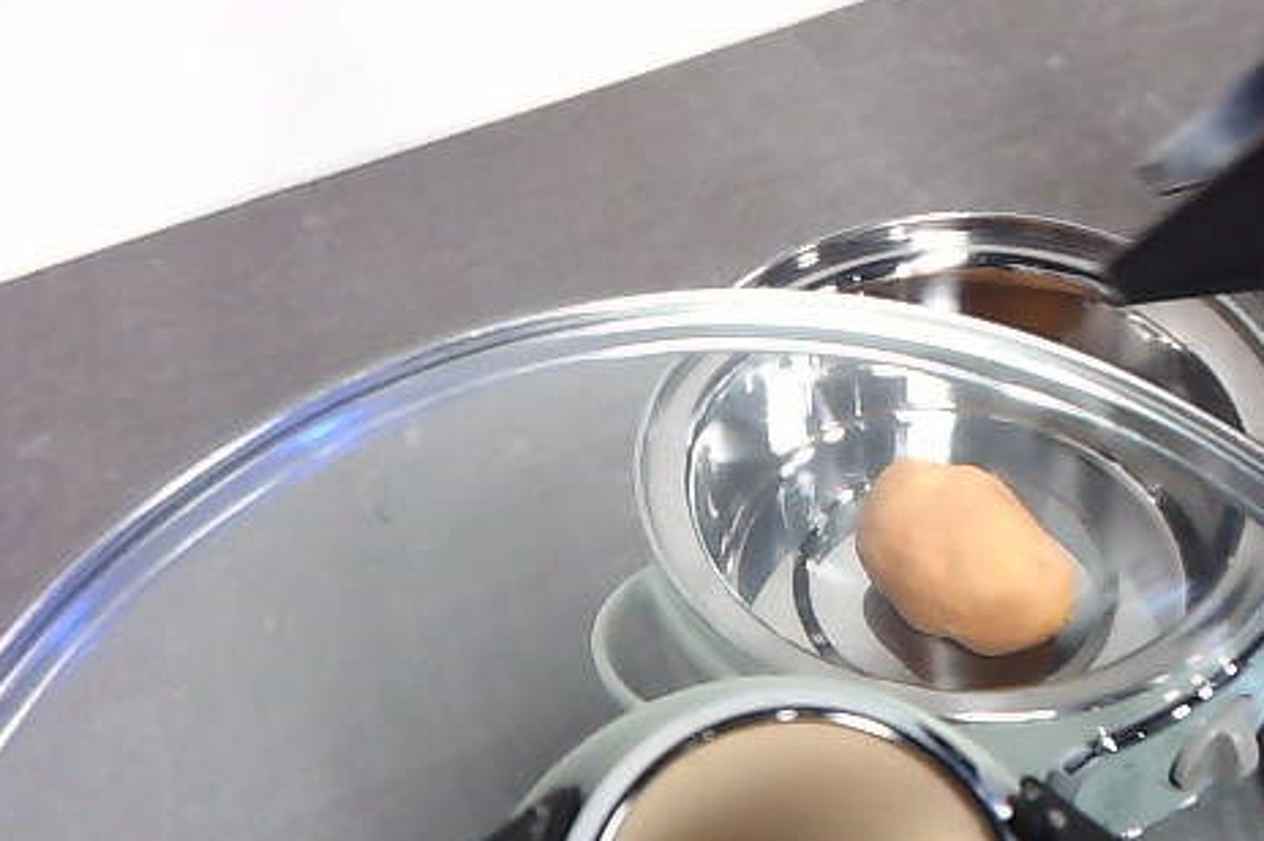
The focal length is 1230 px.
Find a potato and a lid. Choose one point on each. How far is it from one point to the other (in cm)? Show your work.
Potato: pixel (949, 542), depth: about 45.2 cm
Lid: pixel (314, 668), depth: about 57.3 cm
Gap in the image plane: about 28.4 cm
Depth gap = 57.3 - 45.2 = 12.1 cm
Total distance = sqrt(gap in the image plane^2 + depth gap^2) = sqrt(28.4^2 + 12.1^2) = 30.9 cm
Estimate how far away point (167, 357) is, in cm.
71.3
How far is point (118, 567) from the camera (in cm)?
15.7
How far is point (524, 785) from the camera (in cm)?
52.7
